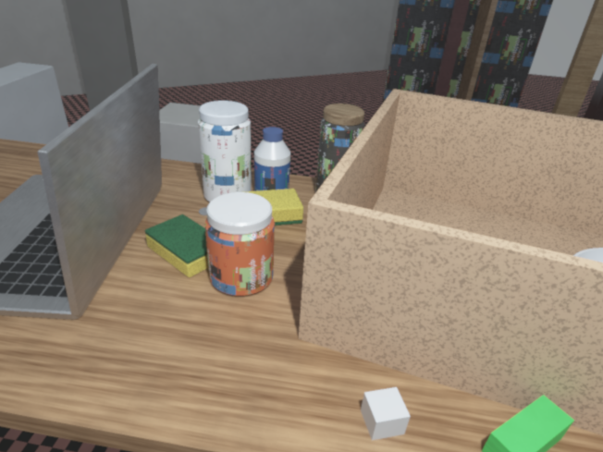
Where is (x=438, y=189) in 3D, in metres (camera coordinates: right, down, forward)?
(0.232, -0.060, 0.745)

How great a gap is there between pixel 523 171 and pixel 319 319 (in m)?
0.437

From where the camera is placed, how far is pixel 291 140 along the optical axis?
2740 mm

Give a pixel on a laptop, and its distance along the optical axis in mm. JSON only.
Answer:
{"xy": [86, 213], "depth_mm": 463}

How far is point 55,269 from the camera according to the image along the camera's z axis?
531mm

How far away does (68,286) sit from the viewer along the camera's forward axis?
0.453 metres

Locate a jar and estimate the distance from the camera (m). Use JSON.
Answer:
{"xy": [239, 243], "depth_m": 0.480}

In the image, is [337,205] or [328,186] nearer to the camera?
[337,205]

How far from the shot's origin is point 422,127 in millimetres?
704

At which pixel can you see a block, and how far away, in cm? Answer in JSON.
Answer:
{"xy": [385, 413], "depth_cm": 37.3}

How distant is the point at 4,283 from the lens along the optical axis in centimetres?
50.6

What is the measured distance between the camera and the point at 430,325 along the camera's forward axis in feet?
1.322

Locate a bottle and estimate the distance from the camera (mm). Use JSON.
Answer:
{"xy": [272, 162], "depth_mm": 674}

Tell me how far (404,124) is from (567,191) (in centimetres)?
26.8

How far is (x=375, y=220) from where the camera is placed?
36.8 centimetres

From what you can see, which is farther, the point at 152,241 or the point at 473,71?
the point at 473,71

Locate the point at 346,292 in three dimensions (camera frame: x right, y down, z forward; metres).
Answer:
(0.043, 0.064, 0.419)

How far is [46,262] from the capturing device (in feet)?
1.774

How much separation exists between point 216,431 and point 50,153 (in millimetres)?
278

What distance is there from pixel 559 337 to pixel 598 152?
39.7 centimetres

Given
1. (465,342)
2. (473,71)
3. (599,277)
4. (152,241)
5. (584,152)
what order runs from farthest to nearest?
(473,71), (584,152), (152,241), (465,342), (599,277)
